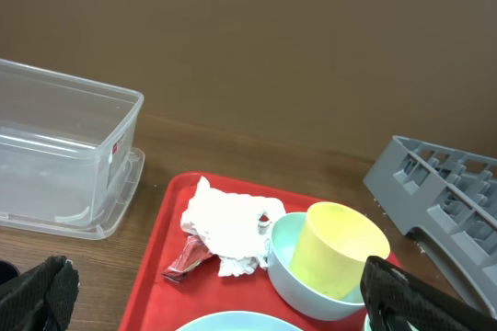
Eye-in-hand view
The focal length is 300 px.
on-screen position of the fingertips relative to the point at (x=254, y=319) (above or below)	above
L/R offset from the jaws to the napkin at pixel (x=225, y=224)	0.006 m to the right
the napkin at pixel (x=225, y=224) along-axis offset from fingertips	0.190 m
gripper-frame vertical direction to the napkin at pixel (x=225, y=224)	down
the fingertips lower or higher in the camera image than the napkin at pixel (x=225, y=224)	lower
